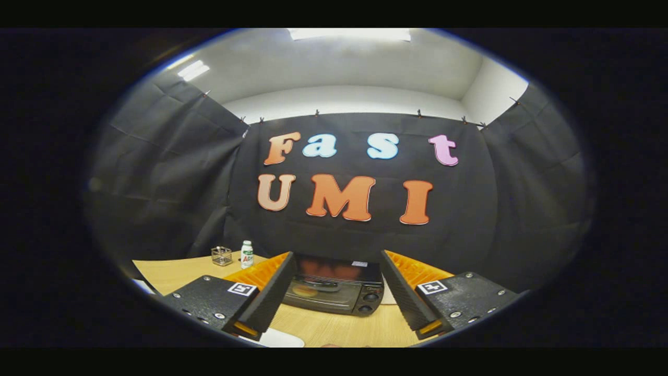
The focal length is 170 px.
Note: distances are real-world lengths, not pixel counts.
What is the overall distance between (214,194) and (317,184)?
0.859 meters

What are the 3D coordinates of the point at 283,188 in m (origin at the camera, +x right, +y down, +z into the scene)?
(-0.359, -0.024, 1.054)

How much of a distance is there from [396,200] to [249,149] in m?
1.182

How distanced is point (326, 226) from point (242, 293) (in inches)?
35.20

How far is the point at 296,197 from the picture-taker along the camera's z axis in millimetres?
1018

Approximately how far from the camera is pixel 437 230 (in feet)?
2.614

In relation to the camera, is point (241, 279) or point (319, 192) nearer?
point (241, 279)

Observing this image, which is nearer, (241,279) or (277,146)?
(241,279)

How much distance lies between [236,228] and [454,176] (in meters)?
1.556

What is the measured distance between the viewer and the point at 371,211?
0.901 metres

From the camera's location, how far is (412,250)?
0.806 meters

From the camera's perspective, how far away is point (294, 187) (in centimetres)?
103.6

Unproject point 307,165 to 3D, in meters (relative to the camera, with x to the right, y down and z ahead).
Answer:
(-0.202, -0.191, 1.047)

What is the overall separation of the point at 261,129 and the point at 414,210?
1.336 metres

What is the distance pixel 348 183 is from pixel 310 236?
16.57 inches

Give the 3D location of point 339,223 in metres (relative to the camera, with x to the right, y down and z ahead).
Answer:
(0.003, 0.207, 0.926)

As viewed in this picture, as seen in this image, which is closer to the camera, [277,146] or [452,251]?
[452,251]

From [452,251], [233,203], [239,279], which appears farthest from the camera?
[233,203]

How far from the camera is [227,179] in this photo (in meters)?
1.152

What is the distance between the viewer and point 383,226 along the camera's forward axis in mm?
870

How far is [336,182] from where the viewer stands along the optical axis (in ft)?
3.208

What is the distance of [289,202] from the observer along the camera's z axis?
1022mm

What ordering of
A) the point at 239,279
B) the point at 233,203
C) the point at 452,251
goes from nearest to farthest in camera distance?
the point at 239,279
the point at 452,251
the point at 233,203
